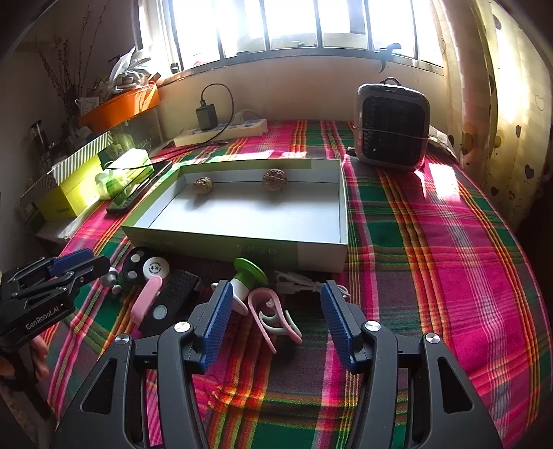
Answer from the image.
What is the Euclidean distance between the point at [177, 284] and the rounded grilled heater at [392, 126]?
[a] 16.6 cm [b] 32.0 cm
b
Is the separation between the rounded grilled heater at [392, 126] and the camera under 10 cm?
[a] No [b] Yes
a
Please report the distance between the lens and the shallow cardboard box at [242, 247].
[a] 27.9 cm [b] 17.0 cm
b
